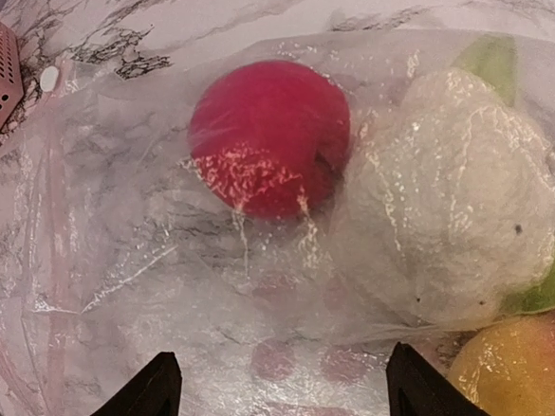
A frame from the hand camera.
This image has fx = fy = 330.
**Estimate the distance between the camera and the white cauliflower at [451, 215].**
10.3 cm

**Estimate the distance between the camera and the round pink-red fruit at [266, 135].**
12.8 cm

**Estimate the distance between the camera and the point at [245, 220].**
19.4 cm

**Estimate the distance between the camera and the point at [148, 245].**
20.9 cm

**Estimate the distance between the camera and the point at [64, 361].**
21.3 cm

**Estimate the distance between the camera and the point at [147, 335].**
19.7 cm

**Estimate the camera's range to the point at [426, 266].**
11.0 cm

